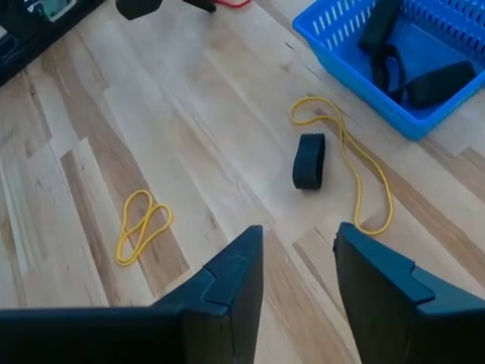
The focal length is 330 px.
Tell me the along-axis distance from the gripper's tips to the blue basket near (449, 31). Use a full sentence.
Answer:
The blue basket near (449, 31) lies ahead of the gripper tips, along the gripper axis, by 0.213 m.
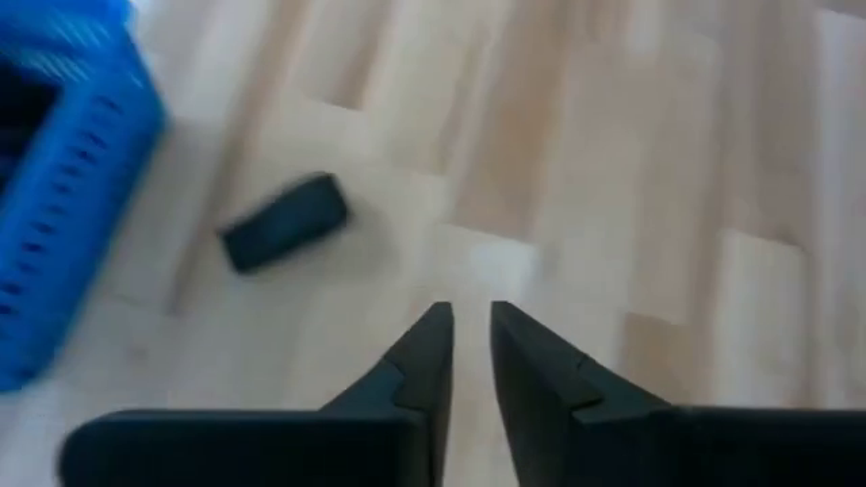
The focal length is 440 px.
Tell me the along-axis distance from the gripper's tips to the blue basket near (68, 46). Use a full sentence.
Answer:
The blue basket near (68, 46) lies ahead of the gripper tips, along the gripper axis, by 0.093 m.
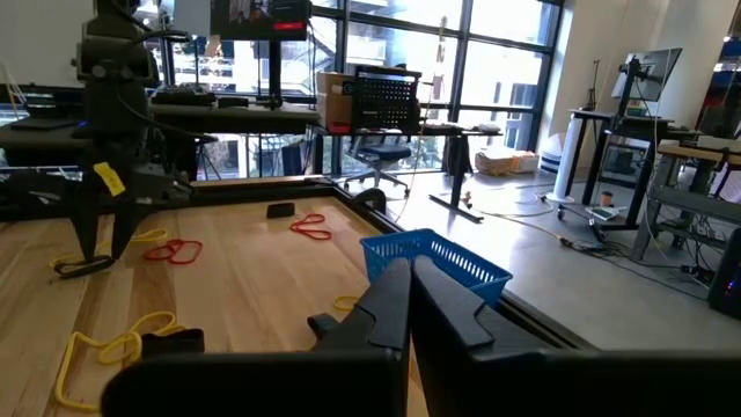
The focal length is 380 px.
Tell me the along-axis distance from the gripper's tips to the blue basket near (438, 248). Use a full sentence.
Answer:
The blue basket near (438, 248) lies ahead of the gripper tips, along the gripper axis, by 0.352 m.
